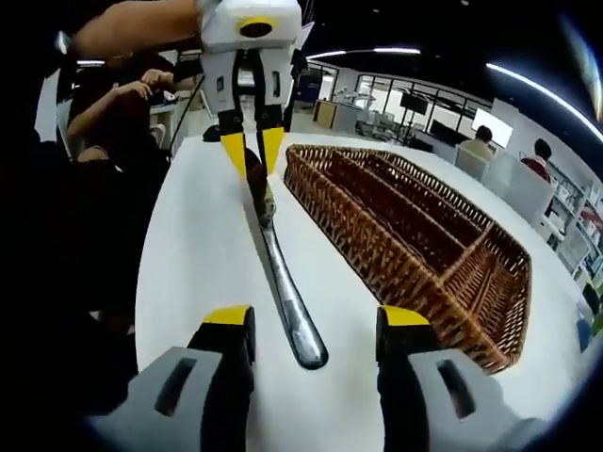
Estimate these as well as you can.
**camera distance: the spot at pixel column 263, row 148 less than the spot at pixel column 306, row 377? (yes/no)**
no

**6.5 m — is the spot at pixel column 401, row 104 closer than that to the camera? (yes/no)**
yes

**What's the z-distance of the spot at pixel column 425, row 293 from the camera in meters? Roughly is fine. Number only.**
0.11

**Can you estimate how far the spot at pixel column 430, row 241 is from the spot at pixel column 401, row 104 in meters? Roughly is fine. Number only.**
4.16

**Estimate depth: the spot at pixel column 265, row 87. [meters] Roughly is fine. Number only.**
0.15

